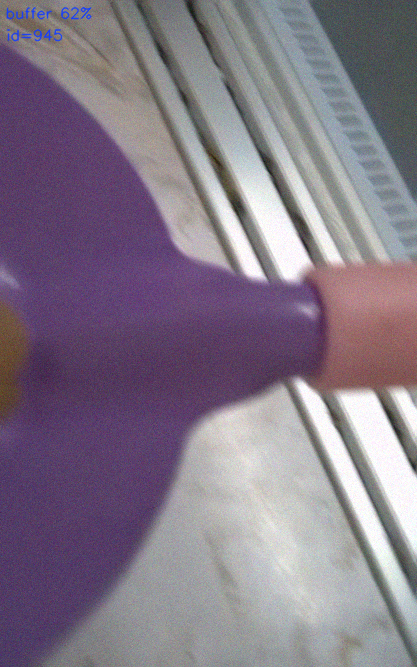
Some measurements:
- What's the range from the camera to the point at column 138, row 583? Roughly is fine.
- 21 cm
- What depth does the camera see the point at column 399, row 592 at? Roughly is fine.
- 23 cm
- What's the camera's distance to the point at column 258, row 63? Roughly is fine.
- 31 cm
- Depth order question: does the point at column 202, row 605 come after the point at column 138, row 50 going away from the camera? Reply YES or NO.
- NO
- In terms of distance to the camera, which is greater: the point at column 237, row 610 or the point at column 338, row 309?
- the point at column 237, row 610
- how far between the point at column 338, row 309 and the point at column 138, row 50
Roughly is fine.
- 28 cm
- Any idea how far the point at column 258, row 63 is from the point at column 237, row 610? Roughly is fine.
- 30 cm
